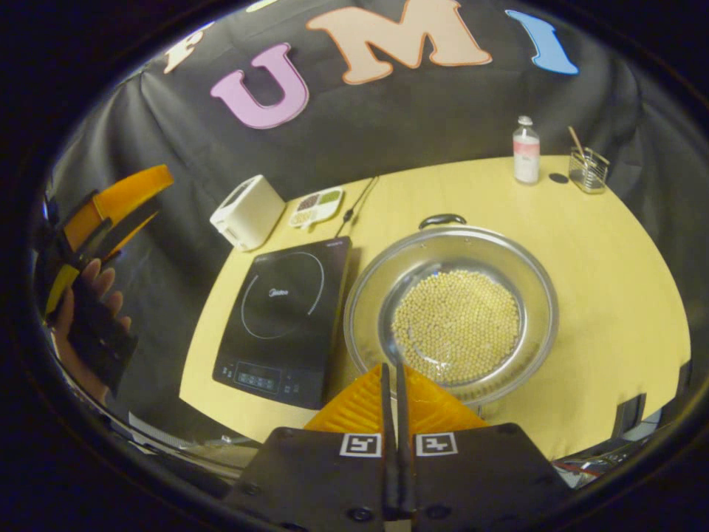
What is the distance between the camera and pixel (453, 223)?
14.6in.

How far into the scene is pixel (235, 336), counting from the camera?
Looks like 15.0in.

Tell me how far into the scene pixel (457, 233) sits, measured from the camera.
Maybe 12.8in.

